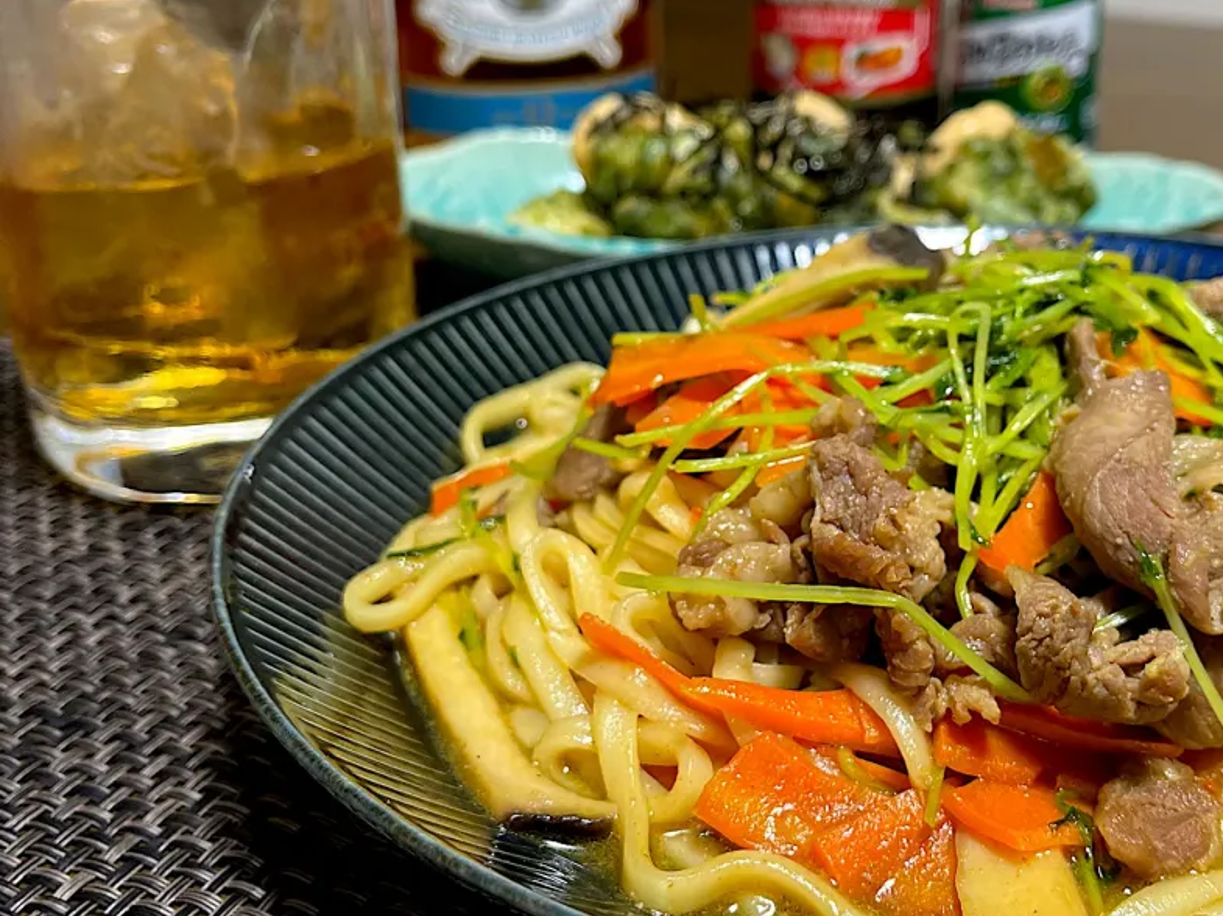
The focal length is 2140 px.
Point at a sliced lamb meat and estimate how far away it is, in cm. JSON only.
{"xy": [1198, 499], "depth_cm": 31.5}
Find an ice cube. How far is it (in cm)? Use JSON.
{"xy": [303, 64], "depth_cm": 40.1}
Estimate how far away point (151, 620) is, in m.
0.369
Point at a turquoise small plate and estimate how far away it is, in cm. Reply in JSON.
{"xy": [541, 165], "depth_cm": 55.1}
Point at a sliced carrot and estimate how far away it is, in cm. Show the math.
Location: (754, 698)
Edges: (586, 639), (898, 748)
Span in the image = √((898 − 586)² + (748 − 639)²) = 330 px
Physical span ≈ 4.9 cm
Distance from the camera = focal length × physical span / span in the image = 2140 × 4.9 / 330 = 31.8 cm
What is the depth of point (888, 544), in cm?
31.1
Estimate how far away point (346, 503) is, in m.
0.361
